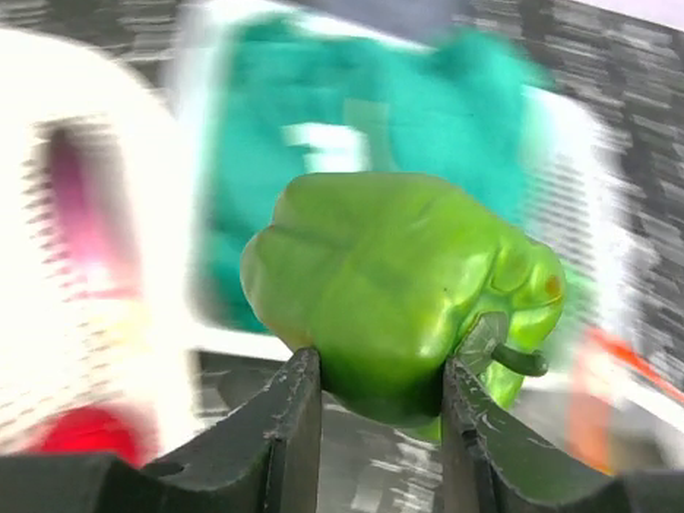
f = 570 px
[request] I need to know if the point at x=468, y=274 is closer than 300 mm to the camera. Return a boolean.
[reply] true
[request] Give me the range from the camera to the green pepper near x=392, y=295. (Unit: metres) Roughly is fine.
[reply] approximately 0.13 m
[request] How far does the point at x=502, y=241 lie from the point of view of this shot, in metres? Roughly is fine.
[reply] approximately 0.15 m
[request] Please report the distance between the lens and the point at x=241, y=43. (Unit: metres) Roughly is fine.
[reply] approximately 0.40 m
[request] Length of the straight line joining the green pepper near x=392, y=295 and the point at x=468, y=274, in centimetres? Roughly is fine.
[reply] approximately 2 cm
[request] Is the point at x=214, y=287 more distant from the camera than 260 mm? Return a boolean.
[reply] true
